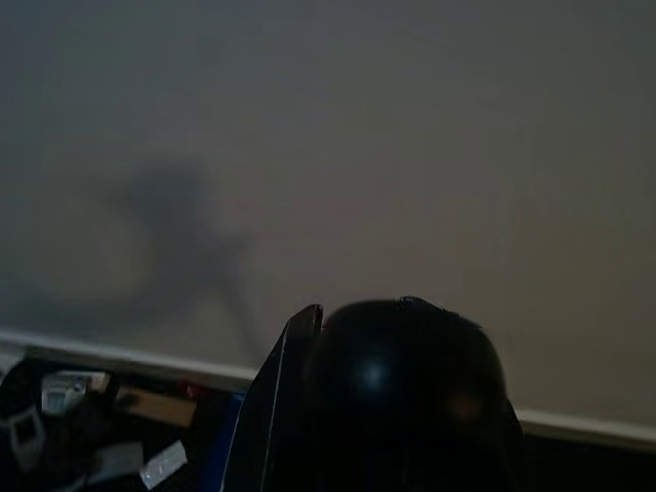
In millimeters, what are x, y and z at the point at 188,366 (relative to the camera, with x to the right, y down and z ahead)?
(-229, 209, 684)

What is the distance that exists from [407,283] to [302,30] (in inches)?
9.19

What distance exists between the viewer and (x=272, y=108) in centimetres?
25.6

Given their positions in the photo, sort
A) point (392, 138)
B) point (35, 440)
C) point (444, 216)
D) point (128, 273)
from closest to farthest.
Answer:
point (392, 138) → point (444, 216) → point (128, 273) → point (35, 440)

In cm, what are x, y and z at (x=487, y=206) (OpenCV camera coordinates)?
(11.1, -2.3, 28.5)

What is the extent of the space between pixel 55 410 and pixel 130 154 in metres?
0.59

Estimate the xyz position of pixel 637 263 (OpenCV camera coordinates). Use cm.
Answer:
(22.6, 1.7, 30.0)

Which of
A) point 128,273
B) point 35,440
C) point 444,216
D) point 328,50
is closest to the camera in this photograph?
point 328,50

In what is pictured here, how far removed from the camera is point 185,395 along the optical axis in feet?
2.42

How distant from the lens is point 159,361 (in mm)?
690

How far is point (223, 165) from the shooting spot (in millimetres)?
304

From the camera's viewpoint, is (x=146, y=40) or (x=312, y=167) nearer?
(x=146, y=40)

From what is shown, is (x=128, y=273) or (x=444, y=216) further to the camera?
(x=128, y=273)

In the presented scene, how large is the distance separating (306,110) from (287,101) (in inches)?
0.50

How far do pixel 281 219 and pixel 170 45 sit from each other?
149 millimetres

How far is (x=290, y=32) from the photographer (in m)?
0.22

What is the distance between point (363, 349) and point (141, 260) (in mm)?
423

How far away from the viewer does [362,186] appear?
293 mm

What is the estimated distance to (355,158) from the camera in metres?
0.28

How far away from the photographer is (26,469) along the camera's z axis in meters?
0.65

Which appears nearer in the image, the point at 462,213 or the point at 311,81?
the point at 311,81

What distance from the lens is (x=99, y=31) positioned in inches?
9.37

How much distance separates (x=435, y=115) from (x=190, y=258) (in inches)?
11.11
